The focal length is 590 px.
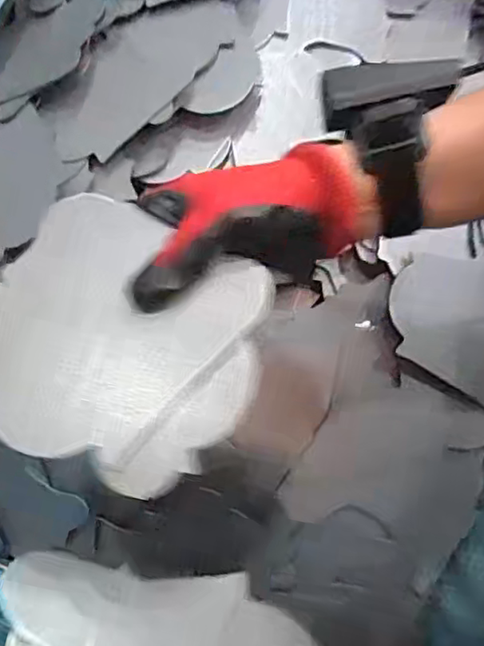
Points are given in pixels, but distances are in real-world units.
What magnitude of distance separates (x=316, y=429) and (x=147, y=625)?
0.926 ft

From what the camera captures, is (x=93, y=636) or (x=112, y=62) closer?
(x=93, y=636)

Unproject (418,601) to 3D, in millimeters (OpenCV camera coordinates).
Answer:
(140, 233, 525)

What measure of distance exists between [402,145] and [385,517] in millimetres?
345

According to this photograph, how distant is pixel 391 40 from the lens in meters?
0.68

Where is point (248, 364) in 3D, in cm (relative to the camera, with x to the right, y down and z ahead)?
(0.1, 2.1, 30.3)

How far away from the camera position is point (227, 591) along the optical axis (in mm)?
336

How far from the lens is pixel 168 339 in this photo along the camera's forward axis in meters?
0.31

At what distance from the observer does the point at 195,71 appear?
589mm

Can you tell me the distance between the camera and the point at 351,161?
12.84 inches

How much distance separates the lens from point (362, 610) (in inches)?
20.08

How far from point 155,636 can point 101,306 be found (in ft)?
0.58

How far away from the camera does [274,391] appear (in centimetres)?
56.1

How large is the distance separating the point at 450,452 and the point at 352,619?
0.17 m

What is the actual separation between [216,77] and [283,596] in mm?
478

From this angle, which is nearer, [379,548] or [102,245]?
[102,245]

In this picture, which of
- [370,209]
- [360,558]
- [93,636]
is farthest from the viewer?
[360,558]

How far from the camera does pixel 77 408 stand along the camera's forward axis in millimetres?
292

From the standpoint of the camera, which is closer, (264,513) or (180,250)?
(180,250)

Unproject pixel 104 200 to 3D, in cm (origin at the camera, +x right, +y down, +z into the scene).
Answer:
(-8.0, -6.9, 33.0)

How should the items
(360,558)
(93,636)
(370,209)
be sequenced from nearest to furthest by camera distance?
1. (93,636)
2. (370,209)
3. (360,558)

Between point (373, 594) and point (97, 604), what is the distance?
0.29 meters

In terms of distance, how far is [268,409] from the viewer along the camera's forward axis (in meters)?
0.56
